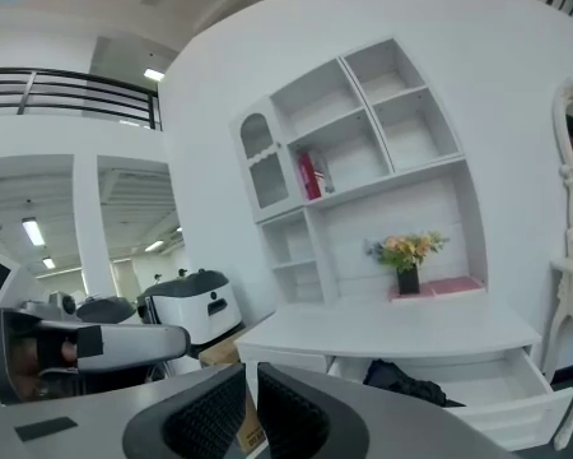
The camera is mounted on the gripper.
the flower pot distance from lens	71.1 centimeters
spatial distance the surface at (316, 177) to the surface at (163, 269)	510.1 centimeters
more remote of the surface at (141, 190) and the surface at (358, 170)	the surface at (141, 190)
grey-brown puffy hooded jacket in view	no
